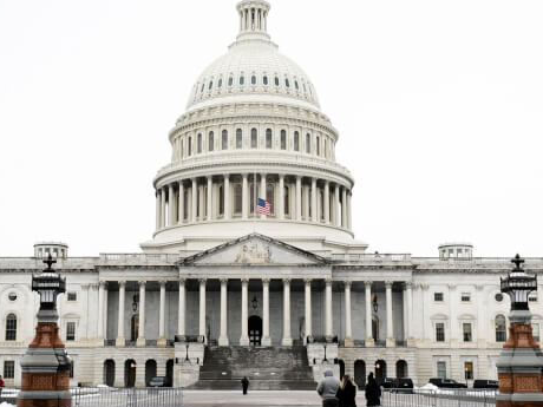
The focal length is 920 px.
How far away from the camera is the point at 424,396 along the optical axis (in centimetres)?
5823

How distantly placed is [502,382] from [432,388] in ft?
129

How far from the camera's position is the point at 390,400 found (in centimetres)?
5314

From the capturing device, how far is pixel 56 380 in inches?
1468

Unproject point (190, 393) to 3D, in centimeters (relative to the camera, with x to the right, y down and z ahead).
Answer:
(-622, 1463, 7014)

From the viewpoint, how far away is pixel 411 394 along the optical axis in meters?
62.7

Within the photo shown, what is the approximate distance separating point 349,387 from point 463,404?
2250 centimetres

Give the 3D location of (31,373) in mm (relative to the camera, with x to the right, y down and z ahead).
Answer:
(-9812, 6949, 37107)

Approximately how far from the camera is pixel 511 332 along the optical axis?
38.2 meters

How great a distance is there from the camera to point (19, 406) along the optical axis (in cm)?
3648

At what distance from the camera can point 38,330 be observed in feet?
126

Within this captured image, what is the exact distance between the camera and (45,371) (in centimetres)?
3709

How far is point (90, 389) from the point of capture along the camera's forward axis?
74985 millimetres

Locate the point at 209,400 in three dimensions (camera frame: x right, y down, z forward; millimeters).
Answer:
(-3816, 12142, 56135)
